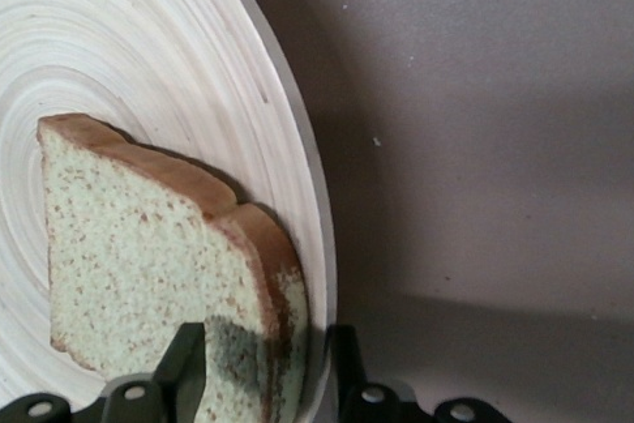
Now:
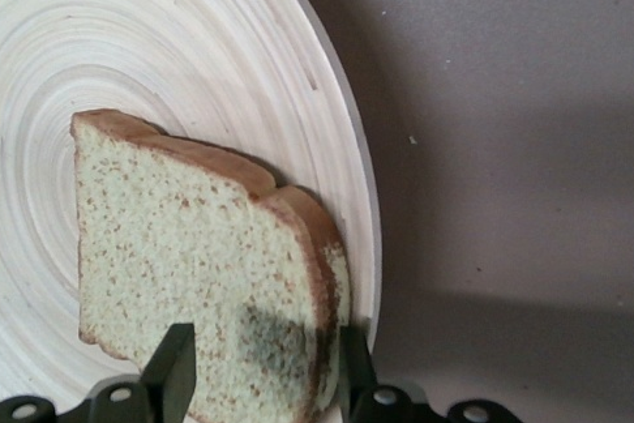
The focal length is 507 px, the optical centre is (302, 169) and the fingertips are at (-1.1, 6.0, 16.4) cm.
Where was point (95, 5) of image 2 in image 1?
[57, 5]
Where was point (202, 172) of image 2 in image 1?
[159, 188]
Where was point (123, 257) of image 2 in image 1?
[88, 268]
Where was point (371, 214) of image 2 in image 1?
[322, 236]
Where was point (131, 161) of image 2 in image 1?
[93, 170]
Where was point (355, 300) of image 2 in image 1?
[312, 326]
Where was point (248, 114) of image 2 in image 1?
[207, 123]
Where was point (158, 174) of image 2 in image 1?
[118, 186]
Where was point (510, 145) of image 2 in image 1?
[478, 147]
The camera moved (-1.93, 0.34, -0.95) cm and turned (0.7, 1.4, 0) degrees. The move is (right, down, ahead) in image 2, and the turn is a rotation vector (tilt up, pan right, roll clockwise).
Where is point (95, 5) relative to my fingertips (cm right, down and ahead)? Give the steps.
In image 1: (57, 5)
Lens distortion: small
With the camera's turn undone = (57, 5) rotated by (-0.7, -1.4, 0) degrees = (43, 10)
Shift in x = 43 - 95 = -52 px
Pixels from centre = 43 - 302 = -259 px
Depth = (focal length * move right - pixels from centre * move ahead) / shift = (507 * (-1.93) - (-259) * (-0.95)) / (-52) = (-978.51 - 246.05) / (-52) = -1224.56 / (-52) = 23.5 cm
Right of the camera = (x - centre x) * depth / focal length = (95 - 302) * 23.5 / 507 = -9.6 cm
Down from the camera = (y - centre y) * depth / focal length = (5 - 169) * 23.5 / 507 = -7.6 cm
Offset = (right, down, depth) - fingertips = (-9.6, -7.6, 23.5) - (-1.1, 6.0, 16.4) = (-8.5, -13.6, 7.1) cm
Between the fingers? no
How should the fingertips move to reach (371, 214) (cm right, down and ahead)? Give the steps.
In image 1: (322, 236)
Lens distortion: small
With the camera's turn undone = (322, 236) rotated by (-0.7, -1.4, 0) degrees = (310, 242)
Shift in x = 310 - 371 = -61 px
Pixels from centre = 310 - 302 = 8 px
Depth = (focal length * move right - pixels from centre * move ahead) / shift = (507 * (-1.93) - 8 * (-0.95)) / (-61) = (-978.51 - (-7.6)) / (-61) = -970.91 / (-61) = 15.9 cm
Right of the camera = (x - centre x) * depth / focal length = (371 - 302) * 15.9 / 507 = 2.2 cm
Down from the camera = (y - centre y) * depth / focal length = (214 - 169) * 15.9 / 507 = 1.4 cm
Offset = (right, down, depth) - fingertips = (2.2, 1.4, 15.9) - (-1.1, 6.0, 16.4) = (3.3, -4.6, -0.5) cm
Between the fingers? no
